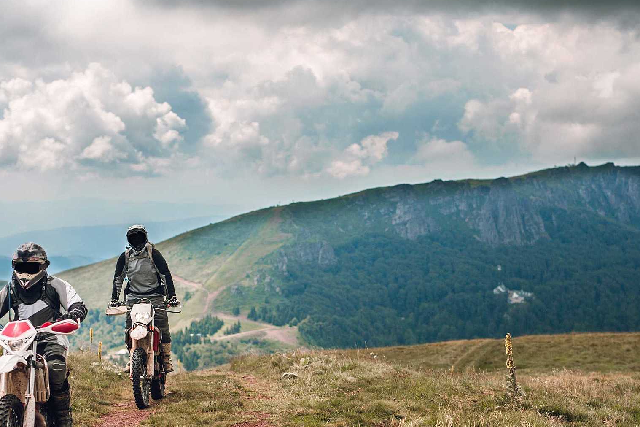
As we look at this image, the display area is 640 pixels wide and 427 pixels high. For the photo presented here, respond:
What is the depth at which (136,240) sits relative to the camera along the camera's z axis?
12.8 metres

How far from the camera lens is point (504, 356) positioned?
73.3 metres

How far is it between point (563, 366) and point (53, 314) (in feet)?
209

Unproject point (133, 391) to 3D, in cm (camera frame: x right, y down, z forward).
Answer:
(-444, 425, 1338)

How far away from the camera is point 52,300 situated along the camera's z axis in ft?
25.3

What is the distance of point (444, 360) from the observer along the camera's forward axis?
67.7m

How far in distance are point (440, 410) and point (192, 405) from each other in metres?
5.20

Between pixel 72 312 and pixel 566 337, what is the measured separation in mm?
80570

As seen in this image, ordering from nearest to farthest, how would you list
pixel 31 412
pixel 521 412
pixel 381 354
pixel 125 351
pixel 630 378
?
1. pixel 31 412
2. pixel 521 412
3. pixel 125 351
4. pixel 630 378
5. pixel 381 354

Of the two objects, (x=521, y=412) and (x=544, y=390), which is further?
(x=544, y=390)

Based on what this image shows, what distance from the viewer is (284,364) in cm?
1827

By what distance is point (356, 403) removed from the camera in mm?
12150

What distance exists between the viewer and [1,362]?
663 cm

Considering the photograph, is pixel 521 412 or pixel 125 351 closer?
pixel 521 412

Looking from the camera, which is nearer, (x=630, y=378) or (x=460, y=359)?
(x=630, y=378)

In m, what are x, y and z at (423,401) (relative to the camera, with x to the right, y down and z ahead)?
(2.24, 4.10, 12.41)

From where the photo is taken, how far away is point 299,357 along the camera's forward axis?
63.5 feet

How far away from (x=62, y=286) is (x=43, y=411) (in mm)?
1675

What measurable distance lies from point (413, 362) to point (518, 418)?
55.0 metres

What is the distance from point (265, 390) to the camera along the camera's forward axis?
1453cm

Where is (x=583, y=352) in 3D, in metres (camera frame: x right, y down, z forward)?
(30.62, 16.43, 68.07)

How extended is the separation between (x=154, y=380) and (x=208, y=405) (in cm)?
164

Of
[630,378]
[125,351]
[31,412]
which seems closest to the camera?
[31,412]
